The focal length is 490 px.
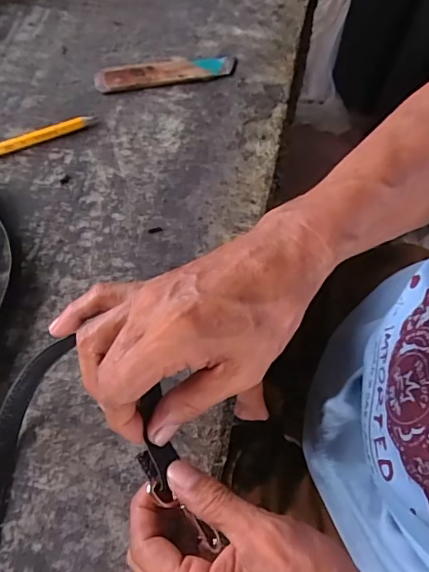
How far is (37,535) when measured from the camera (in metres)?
0.290

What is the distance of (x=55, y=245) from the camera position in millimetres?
391

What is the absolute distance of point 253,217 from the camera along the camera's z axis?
1.374 feet

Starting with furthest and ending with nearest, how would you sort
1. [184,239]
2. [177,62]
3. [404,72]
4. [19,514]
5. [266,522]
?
1. [404,72]
2. [177,62]
3. [184,239]
4. [19,514]
5. [266,522]

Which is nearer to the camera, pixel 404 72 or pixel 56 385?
pixel 56 385

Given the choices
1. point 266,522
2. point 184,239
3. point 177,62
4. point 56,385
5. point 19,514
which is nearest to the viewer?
point 266,522

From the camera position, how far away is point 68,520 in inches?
11.68

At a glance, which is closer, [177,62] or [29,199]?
[29,199]

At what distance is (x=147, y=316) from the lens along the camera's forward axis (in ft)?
0.775

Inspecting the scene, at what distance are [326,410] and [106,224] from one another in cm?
25.8

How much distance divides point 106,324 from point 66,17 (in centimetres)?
40.8

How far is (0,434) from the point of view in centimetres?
30.6

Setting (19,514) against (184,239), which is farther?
(184,239)

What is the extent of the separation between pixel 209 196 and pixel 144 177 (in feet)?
0.195

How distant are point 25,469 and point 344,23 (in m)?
1.544

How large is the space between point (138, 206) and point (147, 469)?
23.2 cm

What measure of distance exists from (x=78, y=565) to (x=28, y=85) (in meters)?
0.421

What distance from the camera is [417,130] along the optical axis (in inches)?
12.18

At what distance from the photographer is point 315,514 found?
1.419 ft

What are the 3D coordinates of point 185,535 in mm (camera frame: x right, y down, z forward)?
(-16, 140, 263)

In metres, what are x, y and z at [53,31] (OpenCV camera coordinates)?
(-0.166, -0.256, 0.508)

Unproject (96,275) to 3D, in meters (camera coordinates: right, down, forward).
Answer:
(-0.095, -0.008, 0.382)

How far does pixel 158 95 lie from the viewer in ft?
1.550
